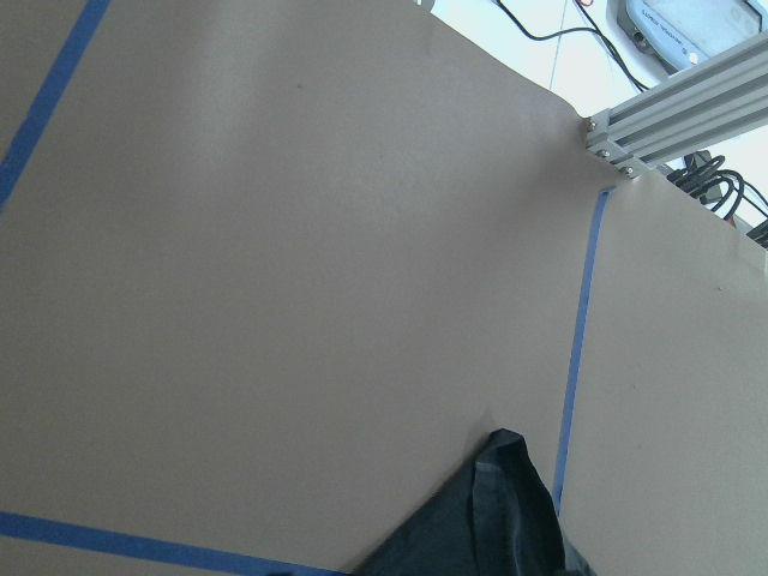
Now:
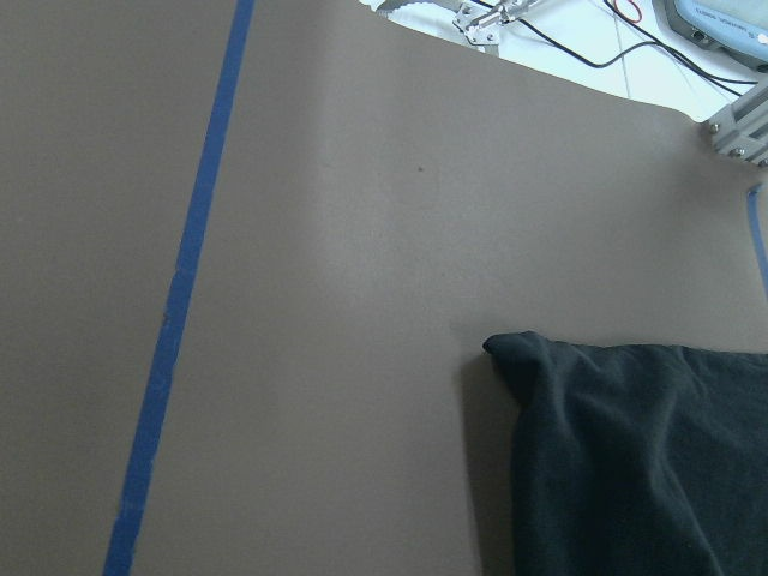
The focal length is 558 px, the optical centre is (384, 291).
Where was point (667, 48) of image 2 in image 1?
[605, 40]
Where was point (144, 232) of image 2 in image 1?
[6, 70]
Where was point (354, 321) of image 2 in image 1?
[193, 205]
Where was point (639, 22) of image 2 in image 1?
[588, 6]
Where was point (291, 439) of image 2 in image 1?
[103, 290]
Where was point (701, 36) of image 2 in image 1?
[640, 38]
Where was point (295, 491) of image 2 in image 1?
[96, 333]
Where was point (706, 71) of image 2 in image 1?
[632, 74]
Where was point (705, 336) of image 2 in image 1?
[513, 301]
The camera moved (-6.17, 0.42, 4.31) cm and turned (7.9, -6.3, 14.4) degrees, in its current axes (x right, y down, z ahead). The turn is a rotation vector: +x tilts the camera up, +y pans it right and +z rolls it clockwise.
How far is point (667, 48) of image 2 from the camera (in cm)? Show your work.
Same point in image 1: (605, 40)
Lens distortion: small
Without the rotation = (605, 40) rotated by (-7.9, 6.3, -14.4) degrees = (603, 66)
Parallax in x = 603 - 667 = -64 px
Pixels from centre = 603 - 384 = 219 px
Depth = (focal length * move right - pixels from centre * move ahead) / parallax = (558 * (-6.17) - 219 * 4.31) / (-64) = (-3442.86 - 943.89) / (-64) = -4386.75 / (-64) = 68.5 cm
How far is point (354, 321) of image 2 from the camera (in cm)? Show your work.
Same point in image 1: (193, 205)
Lens distortion: small
Without the rotation = (193, 205) rotated by (-7.9, 6.3, -14.4) degrees = (255, 324)
Parallax in x = 255 - 354 = -99 px
Pixels from centre = 255 - 384 = -129 px
Depth = (focal length * move right - pixels from centre * move ahead) / parallax = (558 * (-6.17) - (-129) * 4.31) / (-99) = (-3442.86 - (-555.99)) / (-99) = -2886.87 / (-99) = 29.2 cm
